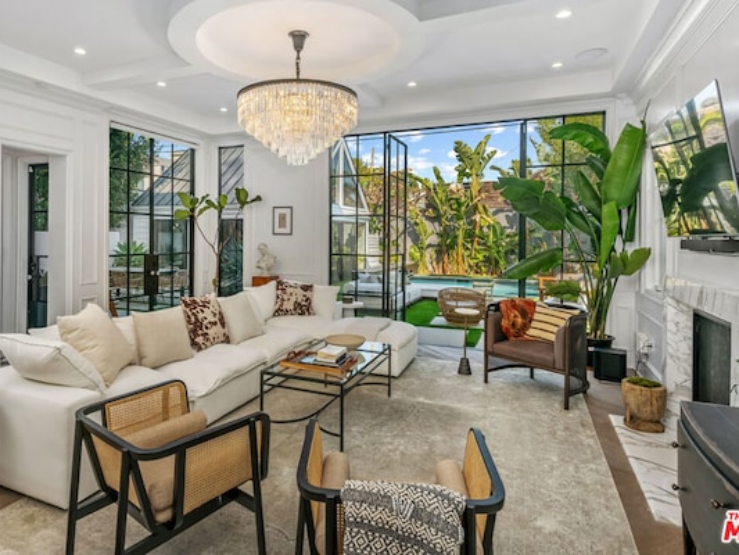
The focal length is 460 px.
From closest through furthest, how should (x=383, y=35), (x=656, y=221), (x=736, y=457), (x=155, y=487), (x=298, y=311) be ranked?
(x=736, y=457) < (x=155, y=487) < (x=383, y=35) < (x=656, y=221) < (x=298, y=311)

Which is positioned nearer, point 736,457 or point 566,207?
point 736,457

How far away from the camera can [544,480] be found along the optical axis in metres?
2.75

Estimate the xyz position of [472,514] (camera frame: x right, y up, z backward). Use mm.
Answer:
(278, -647, -1267)

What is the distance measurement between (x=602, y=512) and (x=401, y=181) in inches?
196

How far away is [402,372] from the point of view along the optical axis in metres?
4.81

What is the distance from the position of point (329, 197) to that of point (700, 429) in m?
5.57

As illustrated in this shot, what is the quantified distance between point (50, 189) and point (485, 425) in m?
5.23

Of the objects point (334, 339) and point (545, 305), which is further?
point (545, 305)

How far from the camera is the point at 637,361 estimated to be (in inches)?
198

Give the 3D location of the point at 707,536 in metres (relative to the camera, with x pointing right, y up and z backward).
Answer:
(1.00, -0.77, -1.42)

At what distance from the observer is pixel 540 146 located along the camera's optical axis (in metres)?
5.83

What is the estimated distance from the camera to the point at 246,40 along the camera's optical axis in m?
3.60

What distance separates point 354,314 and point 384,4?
4.29 m

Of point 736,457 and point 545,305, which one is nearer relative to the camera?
point 736,457

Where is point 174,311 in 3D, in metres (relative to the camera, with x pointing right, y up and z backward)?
(-1.61, -0.28, -3.64)

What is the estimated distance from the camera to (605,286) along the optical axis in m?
4.93

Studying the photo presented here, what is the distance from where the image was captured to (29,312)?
536 centimetres

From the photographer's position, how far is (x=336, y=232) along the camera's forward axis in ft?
21.9

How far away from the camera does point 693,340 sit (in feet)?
11.4

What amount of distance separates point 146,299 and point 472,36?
17.1 ft

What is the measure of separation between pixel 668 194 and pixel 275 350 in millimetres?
3362

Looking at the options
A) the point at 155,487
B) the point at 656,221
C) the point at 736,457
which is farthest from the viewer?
the point at 656,221
